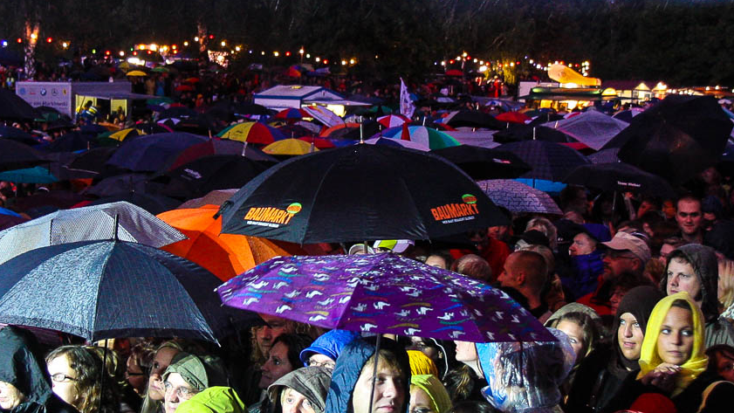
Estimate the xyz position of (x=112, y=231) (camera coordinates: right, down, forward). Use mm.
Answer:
(-1443, 143, 6504)

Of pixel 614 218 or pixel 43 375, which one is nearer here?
pixel 43 375

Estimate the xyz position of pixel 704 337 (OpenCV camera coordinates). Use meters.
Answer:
(1.36, 0.52, 4.82)

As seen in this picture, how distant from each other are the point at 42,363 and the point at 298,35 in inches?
1372

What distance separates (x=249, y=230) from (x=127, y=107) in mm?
21585

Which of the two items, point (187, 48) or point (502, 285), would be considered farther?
point (187, 48)

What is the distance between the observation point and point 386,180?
540 cm

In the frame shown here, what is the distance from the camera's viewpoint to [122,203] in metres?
6.58

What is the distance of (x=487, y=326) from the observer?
3.88 meters

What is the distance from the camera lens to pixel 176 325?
482 centimetres

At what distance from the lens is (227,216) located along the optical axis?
18.5 feet

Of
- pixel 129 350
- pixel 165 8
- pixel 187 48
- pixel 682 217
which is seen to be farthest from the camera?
pixel 187 48

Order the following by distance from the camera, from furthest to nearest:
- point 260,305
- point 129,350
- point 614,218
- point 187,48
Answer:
1. point 187,48
2. point 614,218
3. point 129,350
4. point 260,305

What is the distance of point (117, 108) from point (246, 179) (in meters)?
16.4

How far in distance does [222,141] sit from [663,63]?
1661 inches

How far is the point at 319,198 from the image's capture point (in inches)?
209

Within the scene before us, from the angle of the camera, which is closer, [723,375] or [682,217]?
[723,375]

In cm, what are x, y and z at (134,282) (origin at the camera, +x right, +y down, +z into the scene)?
(-100, 32, 494)

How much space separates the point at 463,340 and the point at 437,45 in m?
37.6

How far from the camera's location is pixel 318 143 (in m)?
14.6

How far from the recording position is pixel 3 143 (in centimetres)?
1245

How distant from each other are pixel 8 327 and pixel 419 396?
157 cm

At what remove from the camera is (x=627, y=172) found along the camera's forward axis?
1065 cm
